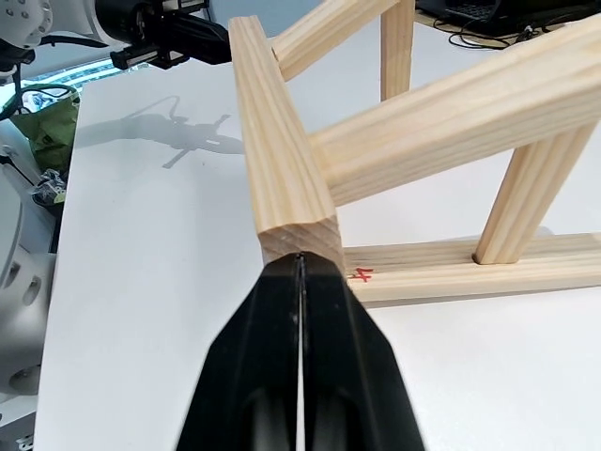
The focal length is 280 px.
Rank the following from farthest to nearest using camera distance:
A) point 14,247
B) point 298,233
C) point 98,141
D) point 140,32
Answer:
point 98,141 → point 140,32 → point 14,247 → point 298,233

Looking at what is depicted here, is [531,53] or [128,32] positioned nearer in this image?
[531,53]

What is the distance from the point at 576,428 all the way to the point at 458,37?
1.933 ft

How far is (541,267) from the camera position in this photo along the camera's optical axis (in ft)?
0.641

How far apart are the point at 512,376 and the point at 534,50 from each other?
17.3 centimetres

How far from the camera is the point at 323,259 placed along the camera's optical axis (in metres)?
0.088

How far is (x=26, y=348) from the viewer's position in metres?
0.231

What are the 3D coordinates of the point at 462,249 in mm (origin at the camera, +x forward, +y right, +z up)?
(205, 117, -5)

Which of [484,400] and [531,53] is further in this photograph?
[484,400]

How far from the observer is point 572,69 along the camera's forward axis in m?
0.094

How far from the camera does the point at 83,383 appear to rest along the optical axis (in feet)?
0.648

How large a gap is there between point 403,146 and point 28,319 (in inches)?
11.87

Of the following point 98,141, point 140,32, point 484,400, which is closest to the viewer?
point 484,400

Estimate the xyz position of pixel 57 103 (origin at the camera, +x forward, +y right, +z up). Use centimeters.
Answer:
(114.2, -97.7, 56.0)

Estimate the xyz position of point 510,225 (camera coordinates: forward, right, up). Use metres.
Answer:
(0.171, 0.126, 0.010)

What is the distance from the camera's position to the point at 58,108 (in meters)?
1.149

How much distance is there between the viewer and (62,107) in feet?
3.801

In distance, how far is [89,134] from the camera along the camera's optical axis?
0.423 meters

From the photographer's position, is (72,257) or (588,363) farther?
(72,257)

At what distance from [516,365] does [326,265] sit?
0.171m

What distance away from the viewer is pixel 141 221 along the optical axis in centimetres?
29.6

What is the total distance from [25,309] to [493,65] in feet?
1.105

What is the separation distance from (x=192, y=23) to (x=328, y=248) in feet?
0.880
